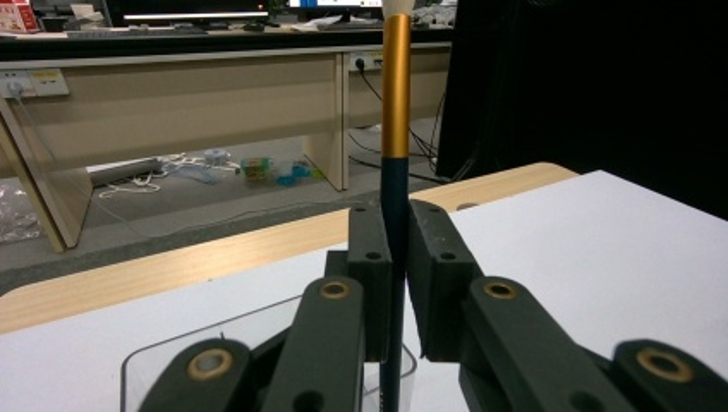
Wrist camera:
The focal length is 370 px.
The spot at pixel (x=467, y=315) and the spot at pixel (x=433, y=141): which one is nearer to the camera?
(A) the spot at pixel (x=467, y=315)
(B) the spot at pixel (x=433, y=141)

(A)

Not the pixel distance, the real one: how far is the spot at pixel (x=672, y=340) from the spot at pixel (x=431, y=35)?
(A) 0.65 m
(B) 1.18 m
(C) 2.16 m

(B)

How far is the spot at pixel (x=344, y=95) located from the spot at pixel (x=467, y=315)?
(A) 1.64 m
(B) 2.70 m

(A)

From where this photo was taken, how far away is the spot at pixel (x=167, y=351)?
(A) 0.18 m
(B) 0.05 m
(C) 0.09 m

(A)

